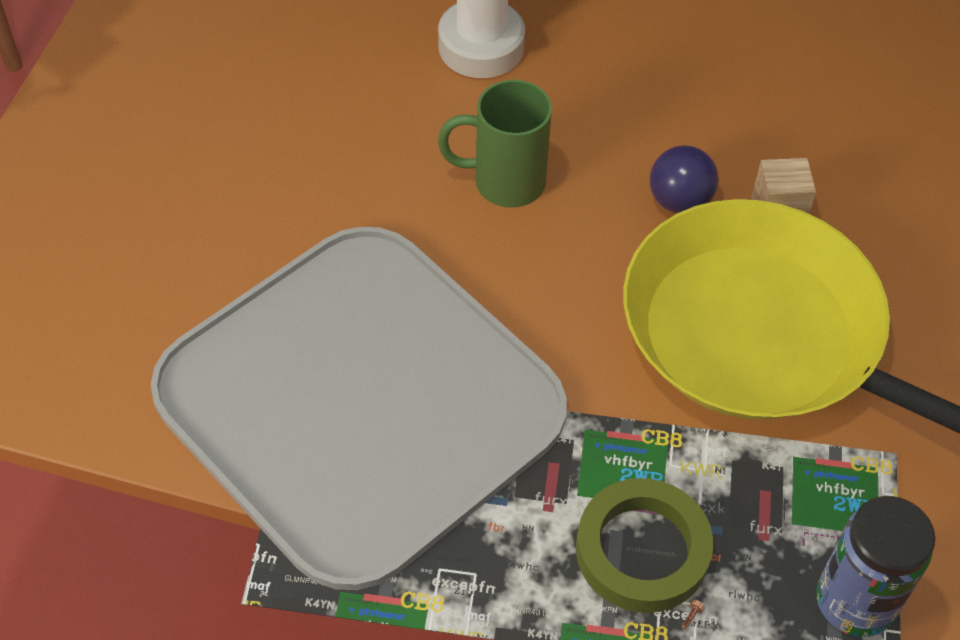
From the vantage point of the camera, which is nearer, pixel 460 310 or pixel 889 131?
pixel 460 310

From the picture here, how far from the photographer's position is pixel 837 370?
1345 millimetres

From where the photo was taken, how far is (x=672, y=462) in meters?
1.292

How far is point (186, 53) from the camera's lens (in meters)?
1.563

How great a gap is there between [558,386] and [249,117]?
44.9 centimetres

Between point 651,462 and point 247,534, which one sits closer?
point 651,462

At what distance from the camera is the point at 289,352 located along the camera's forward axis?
134.6cm

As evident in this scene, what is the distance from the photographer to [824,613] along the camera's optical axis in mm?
1204

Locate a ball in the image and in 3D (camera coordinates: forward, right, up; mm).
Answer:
(683, 178), at (1399, 193, 134)

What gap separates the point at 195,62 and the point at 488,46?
0.310 m

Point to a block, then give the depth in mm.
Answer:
(785,183), 1403 mm

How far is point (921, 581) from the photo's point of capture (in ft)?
4.045

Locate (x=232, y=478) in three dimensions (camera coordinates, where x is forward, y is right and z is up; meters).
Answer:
(1.272, -0.213, -0.136)

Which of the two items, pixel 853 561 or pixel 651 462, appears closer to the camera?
pixel 853 561

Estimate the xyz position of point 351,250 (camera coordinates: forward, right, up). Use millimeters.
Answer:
(1413, -123, 66)

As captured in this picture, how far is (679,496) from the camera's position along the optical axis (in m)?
1.246

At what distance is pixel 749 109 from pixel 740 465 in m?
0.423

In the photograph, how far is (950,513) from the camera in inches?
49.97

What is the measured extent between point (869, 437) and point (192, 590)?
39.31 inches
